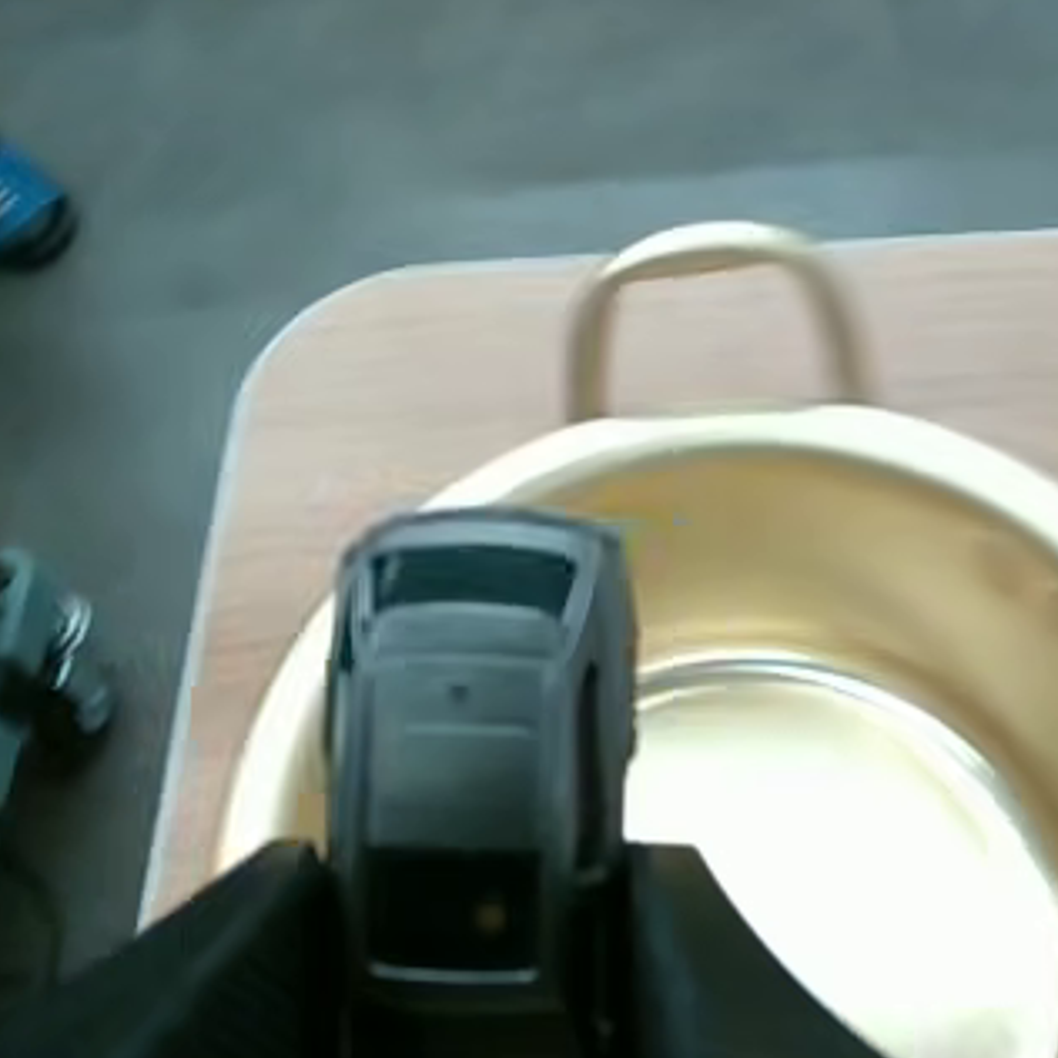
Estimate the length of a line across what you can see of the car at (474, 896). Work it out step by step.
Real size ≈ 2.1 cm
Opposite edges: (338, 896), (592, 897)
Size in pixels = √((592 - 338)² + (897 - 896)²) = 254 px
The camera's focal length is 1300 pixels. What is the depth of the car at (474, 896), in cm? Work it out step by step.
Depth = focal length · real size / size in pixels = 1300 · 2.1 / 254 = 10.7 cm
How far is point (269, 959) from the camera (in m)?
0.097
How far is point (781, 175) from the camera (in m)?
1.439
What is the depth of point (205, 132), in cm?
155.8
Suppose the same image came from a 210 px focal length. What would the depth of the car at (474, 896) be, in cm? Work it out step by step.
Depth = focal length · real size / size in pixels = 210 · 2.1 / 254 = 1.7 cm
